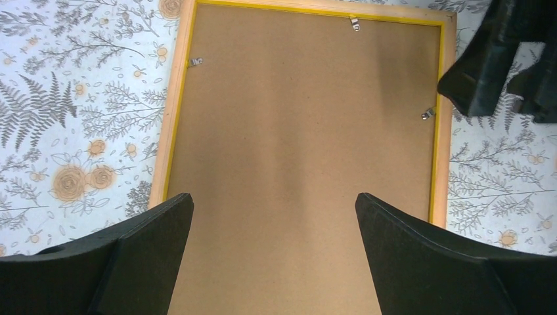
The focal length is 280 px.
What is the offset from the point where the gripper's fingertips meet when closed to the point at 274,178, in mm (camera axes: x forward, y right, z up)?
(189, -4, -3)

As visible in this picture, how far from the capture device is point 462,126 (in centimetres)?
34.0

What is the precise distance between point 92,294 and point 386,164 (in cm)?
32.1

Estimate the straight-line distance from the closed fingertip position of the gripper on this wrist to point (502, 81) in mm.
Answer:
181

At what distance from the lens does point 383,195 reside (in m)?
0.333

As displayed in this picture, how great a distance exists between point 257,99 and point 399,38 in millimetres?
195

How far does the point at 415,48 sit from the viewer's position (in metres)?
0.351

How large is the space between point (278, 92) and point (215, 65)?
0.283ft

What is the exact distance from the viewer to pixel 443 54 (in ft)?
1.118

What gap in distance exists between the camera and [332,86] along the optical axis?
1.145ft

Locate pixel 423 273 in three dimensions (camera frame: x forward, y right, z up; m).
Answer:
(0.082, 0.042, -0.033)

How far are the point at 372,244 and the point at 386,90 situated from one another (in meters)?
0.269

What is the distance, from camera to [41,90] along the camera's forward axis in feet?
1.190

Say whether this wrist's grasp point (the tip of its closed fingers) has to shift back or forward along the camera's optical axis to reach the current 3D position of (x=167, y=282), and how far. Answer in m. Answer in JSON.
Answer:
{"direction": "back", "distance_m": 0.034}

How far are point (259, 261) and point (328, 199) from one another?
0.354 ft

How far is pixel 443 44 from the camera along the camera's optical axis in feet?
1.127

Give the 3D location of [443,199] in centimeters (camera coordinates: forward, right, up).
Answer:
(32.9, 19.2, -4.5)

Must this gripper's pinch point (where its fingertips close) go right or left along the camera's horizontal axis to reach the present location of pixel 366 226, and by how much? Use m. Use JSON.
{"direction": "right", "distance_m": 0.043}

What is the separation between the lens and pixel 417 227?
0.094 m

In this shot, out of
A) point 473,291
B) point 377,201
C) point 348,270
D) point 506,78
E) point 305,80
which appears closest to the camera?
point 473,291

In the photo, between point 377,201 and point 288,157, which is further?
point 288,157

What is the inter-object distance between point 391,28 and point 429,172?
187mm

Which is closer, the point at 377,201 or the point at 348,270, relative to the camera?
the point at 377,201

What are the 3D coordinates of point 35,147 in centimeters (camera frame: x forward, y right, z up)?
(35.4, -31.0, 1.6)

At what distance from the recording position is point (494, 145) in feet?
1.102

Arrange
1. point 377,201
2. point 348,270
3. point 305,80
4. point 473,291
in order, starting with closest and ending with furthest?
point 473,291
point 377,201
point 348,270
point 305,80
